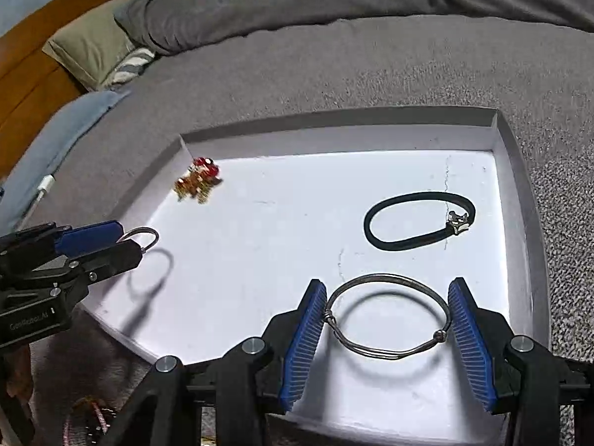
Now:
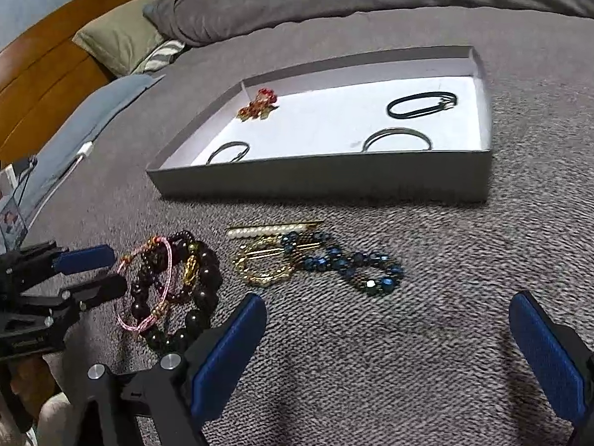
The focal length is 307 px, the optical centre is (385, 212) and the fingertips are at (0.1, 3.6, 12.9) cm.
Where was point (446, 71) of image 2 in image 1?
[455, 143]
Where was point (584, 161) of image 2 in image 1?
out of view
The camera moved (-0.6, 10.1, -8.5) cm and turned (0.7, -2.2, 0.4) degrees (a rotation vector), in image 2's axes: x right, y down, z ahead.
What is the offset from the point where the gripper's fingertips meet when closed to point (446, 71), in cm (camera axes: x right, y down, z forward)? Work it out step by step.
In image 1: (455, 143)
Lens distortion: too large to triangulate
Depth by eye: about 29.2 cm
Right of the camera: about 6.4 cm
Down from the camera: about -14.7 cm
From the fingertips = (right, down, depth) - fingertips = (6.4, -14.7, 29.2) - (0.1, 3.6, 12.9) = (6.3, -18.3, 16.3) cm
Between the fingers? no
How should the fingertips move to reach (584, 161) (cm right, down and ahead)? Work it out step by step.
In image 1: out of view, so can't triangulate
Depth by eye: about 17.7 cm
Right of the camera: about 13.8 cm
Down from the camera: about -3.5 cm
From the fingertips = (right, down, depth) - fingertips = (13.8, -3.5, 17.7) - (0.1, 3.6, 12.9) = (13.7, -7.1, 4.8) cm
Between the fingers? no
